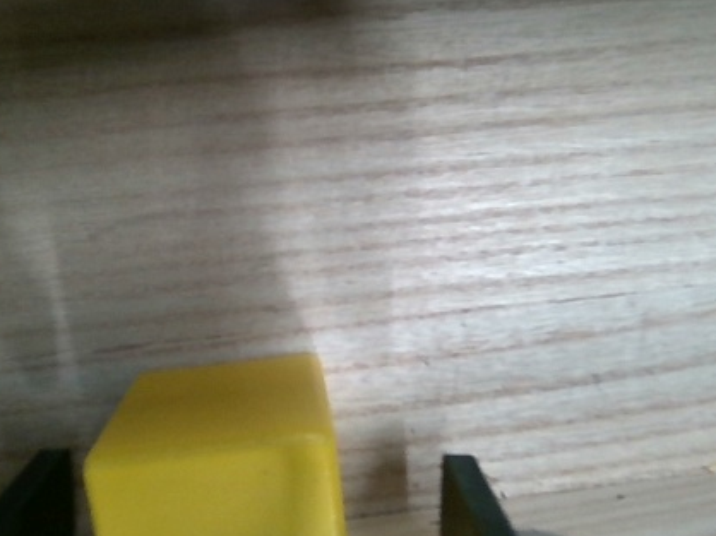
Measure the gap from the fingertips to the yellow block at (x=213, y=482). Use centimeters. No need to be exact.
around 4 centimeters
